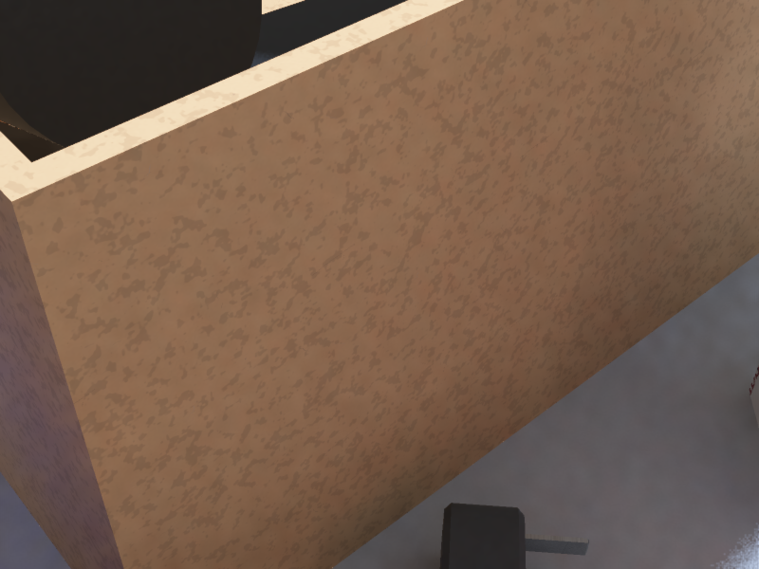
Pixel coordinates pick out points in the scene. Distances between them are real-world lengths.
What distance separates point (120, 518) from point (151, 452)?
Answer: 1.8 cm
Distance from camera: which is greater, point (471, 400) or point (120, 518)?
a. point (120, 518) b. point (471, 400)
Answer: b
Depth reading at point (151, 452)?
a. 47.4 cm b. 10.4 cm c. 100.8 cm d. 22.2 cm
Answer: d
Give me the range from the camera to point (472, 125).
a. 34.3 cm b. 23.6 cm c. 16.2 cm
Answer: b
